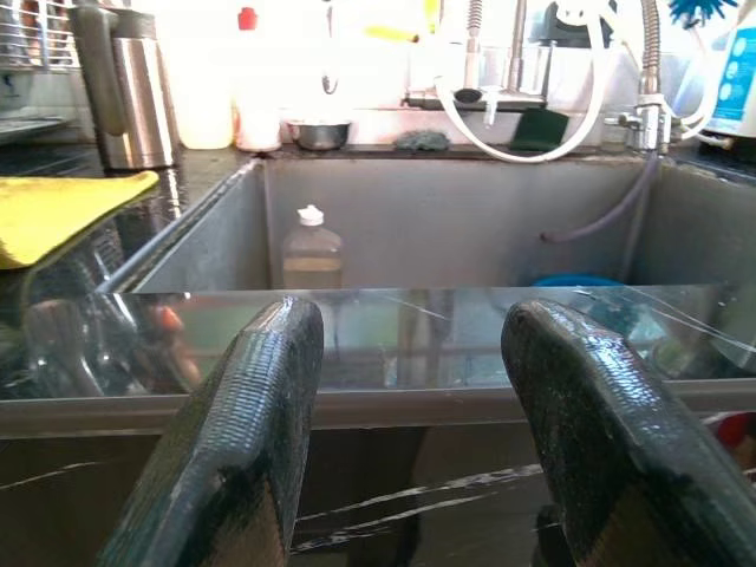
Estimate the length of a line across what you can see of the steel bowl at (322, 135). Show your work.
Physical size ≈ 7.2 cm
Edge pixels: (291, 135), (347, 135)
Size in pixels = 347 - 291 = 56 px
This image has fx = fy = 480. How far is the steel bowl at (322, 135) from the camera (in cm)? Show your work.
Distance = focal length * physical size / size in pixels = 480 * 7.2 / 56 = 61.7 cm
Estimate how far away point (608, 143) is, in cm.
66.1
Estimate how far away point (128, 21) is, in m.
0.453
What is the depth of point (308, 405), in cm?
8.7
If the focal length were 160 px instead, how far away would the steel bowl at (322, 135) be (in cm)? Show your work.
Distance = focal length * physical size / size in pixels = 160 * 7.2 / 56 = 20.6 cm
